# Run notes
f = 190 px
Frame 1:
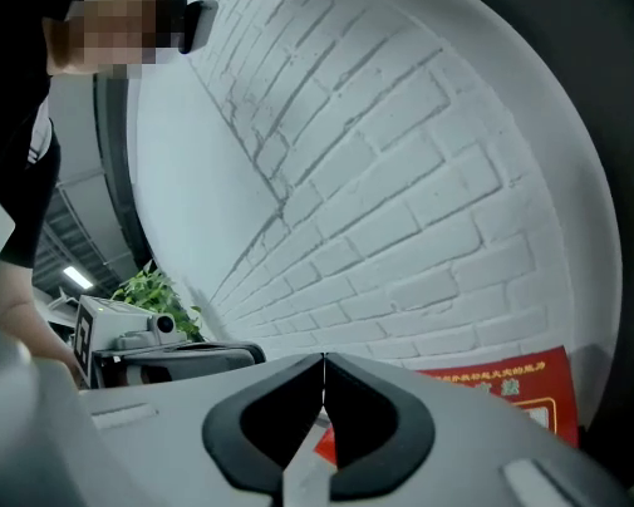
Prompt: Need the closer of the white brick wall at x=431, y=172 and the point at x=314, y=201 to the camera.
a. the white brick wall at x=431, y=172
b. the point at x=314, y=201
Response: a. the white brick wall at x=431, y=172

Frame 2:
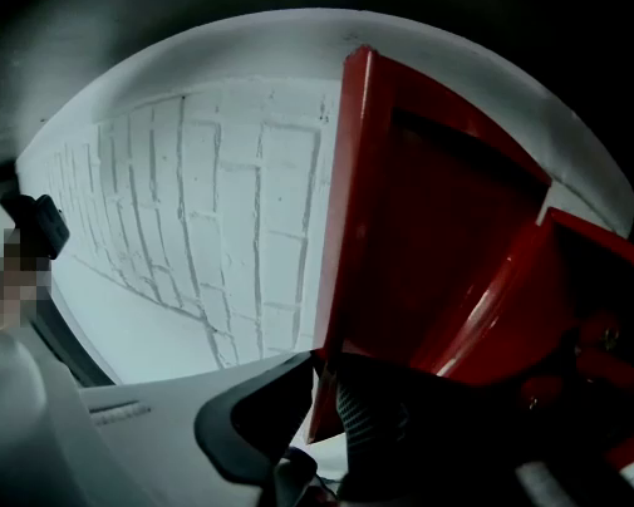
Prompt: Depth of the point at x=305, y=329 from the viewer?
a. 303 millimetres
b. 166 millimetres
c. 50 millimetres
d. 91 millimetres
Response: a. 303 millimetres

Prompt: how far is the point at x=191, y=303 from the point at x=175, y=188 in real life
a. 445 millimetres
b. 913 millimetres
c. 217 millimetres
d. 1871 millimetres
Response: c. 217 millimetres

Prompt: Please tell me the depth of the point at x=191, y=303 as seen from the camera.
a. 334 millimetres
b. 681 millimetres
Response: a. 334 millimetres

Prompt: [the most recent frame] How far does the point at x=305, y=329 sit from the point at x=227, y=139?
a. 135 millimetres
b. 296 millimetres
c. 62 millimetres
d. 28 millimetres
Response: b. 296 millimetres

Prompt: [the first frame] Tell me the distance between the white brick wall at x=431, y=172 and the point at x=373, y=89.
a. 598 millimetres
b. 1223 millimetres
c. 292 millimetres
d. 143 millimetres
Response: d. 143 millimetres

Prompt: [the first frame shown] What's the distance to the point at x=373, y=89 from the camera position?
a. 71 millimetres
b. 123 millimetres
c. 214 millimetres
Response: c. 214 millimetres

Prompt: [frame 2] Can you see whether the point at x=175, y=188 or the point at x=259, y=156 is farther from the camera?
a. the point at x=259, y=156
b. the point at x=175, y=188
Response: b. the point at x=175, y=188

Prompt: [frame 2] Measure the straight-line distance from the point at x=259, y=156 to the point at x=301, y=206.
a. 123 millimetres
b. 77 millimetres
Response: b. 77 millimetres

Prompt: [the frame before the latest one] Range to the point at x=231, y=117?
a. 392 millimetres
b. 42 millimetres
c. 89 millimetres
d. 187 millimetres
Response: a. 392 millimetres

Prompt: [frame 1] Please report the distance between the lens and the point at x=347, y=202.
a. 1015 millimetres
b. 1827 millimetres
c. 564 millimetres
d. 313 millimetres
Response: d. 313 millimetres

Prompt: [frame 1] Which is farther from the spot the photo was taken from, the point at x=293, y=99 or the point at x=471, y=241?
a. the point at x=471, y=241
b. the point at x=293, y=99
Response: b. the point at x=293, y=99

